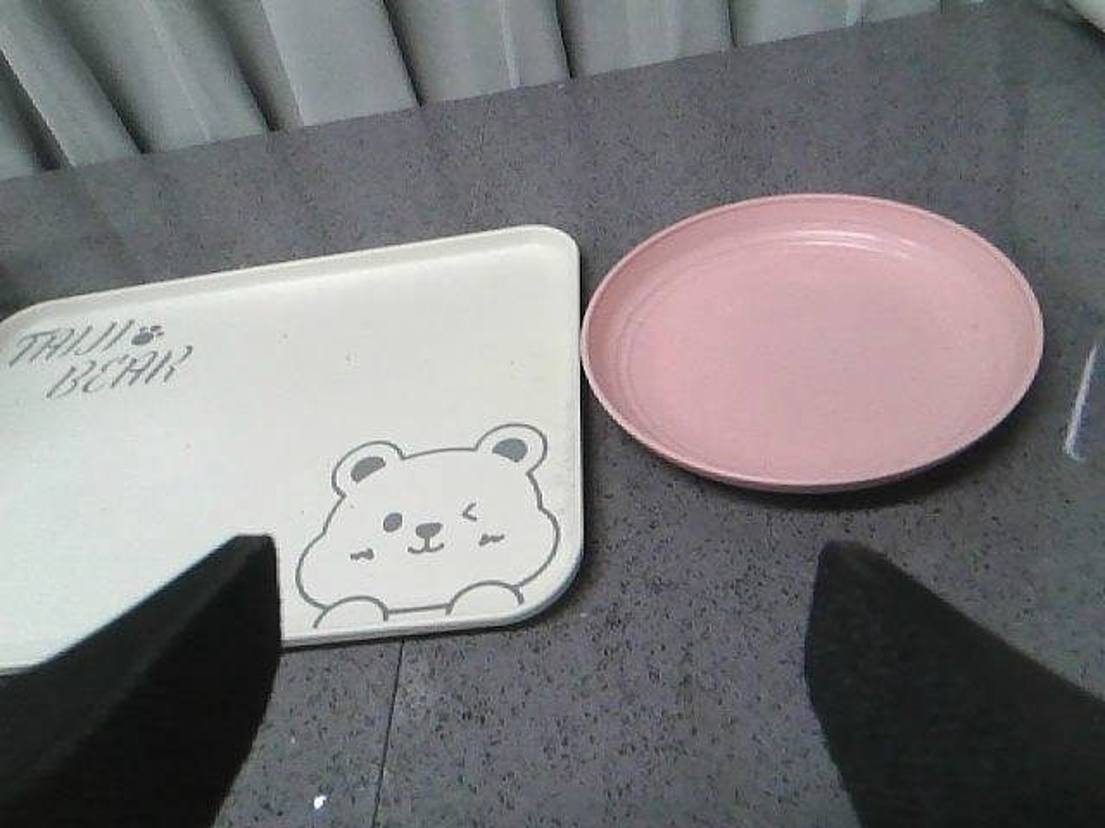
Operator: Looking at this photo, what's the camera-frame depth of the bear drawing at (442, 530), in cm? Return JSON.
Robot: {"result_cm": 37.8}
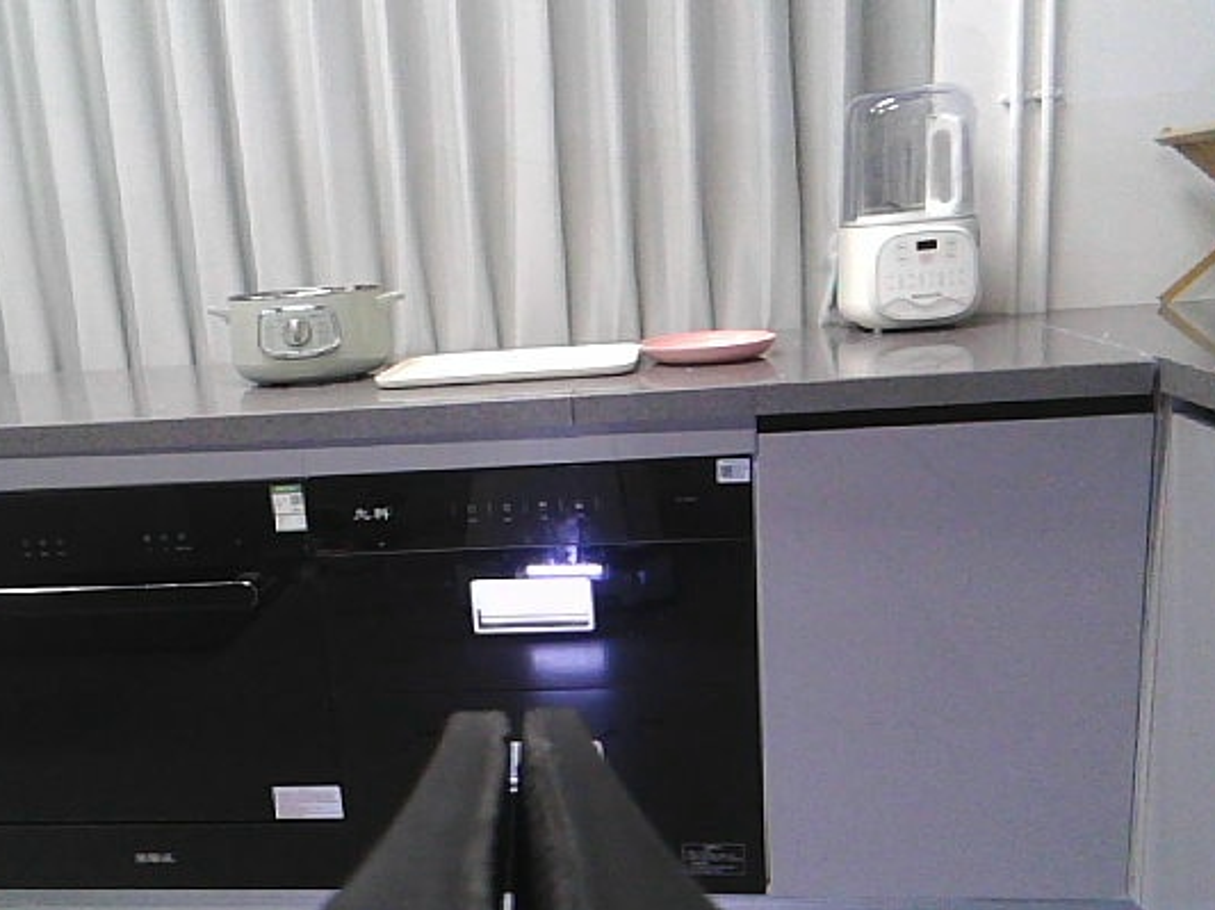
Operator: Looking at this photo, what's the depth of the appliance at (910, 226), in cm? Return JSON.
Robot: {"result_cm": 173.5}
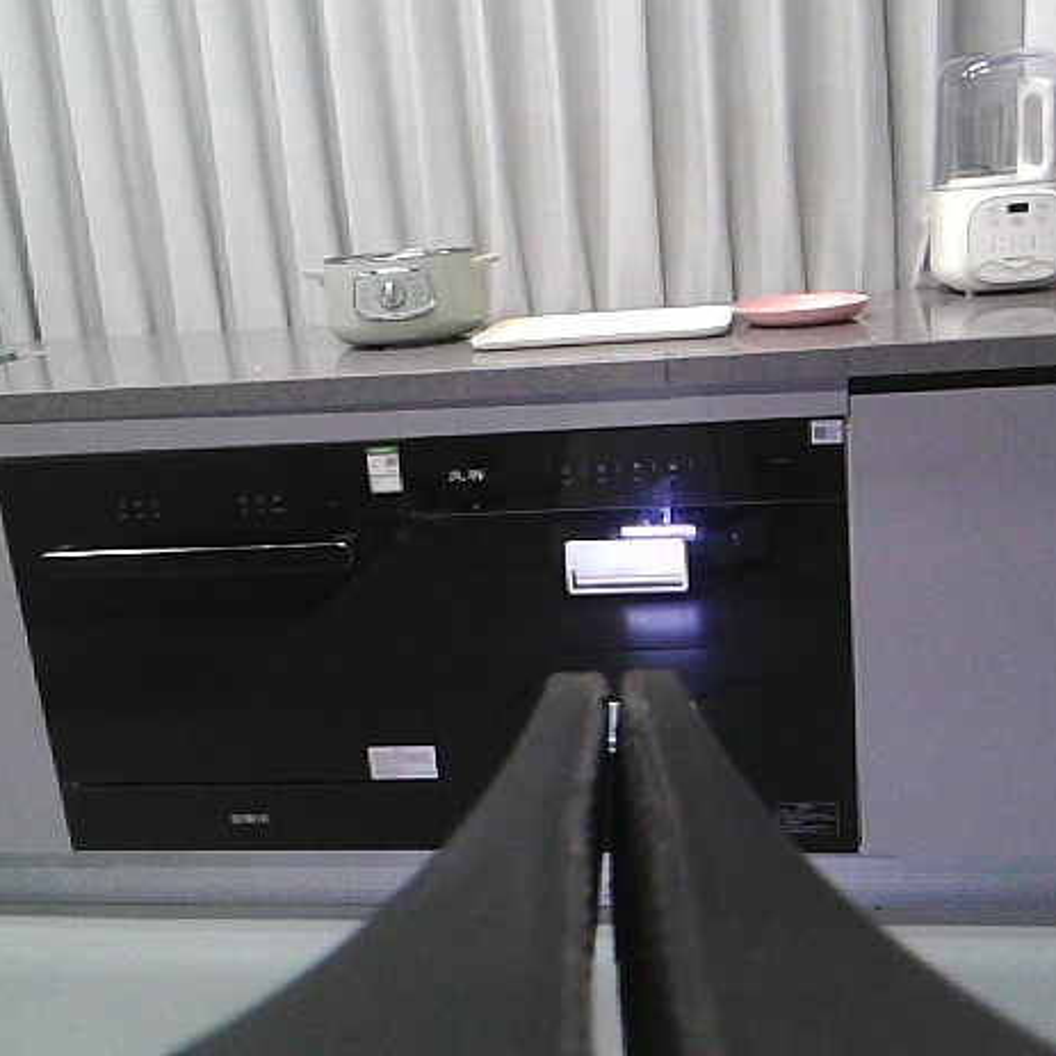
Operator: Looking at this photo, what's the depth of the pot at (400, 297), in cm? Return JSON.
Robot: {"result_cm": 168.1}
